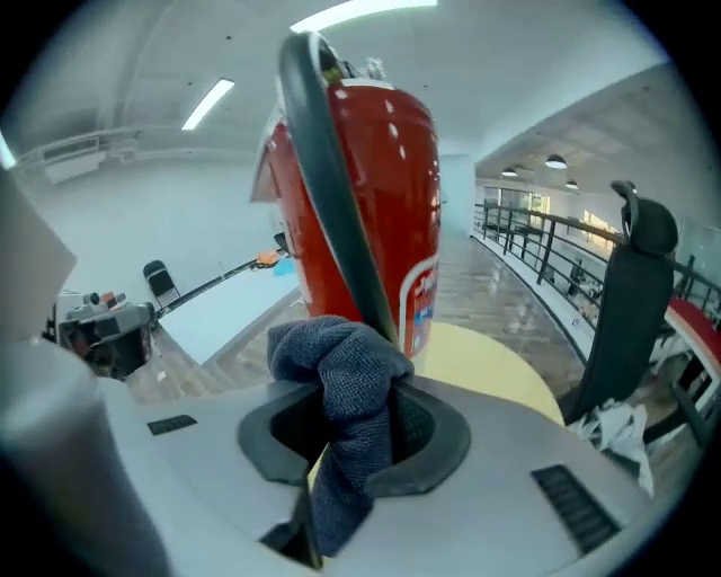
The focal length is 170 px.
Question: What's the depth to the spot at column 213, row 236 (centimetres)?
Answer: Looks like 307.3 cm.

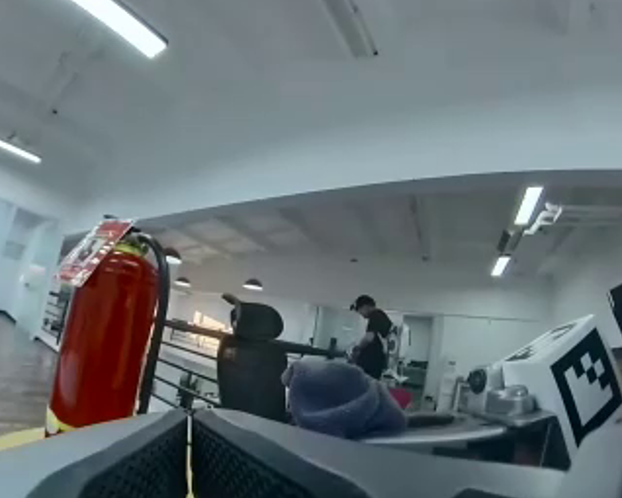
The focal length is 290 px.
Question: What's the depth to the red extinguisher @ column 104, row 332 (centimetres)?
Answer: Looks like 30.9 cm.

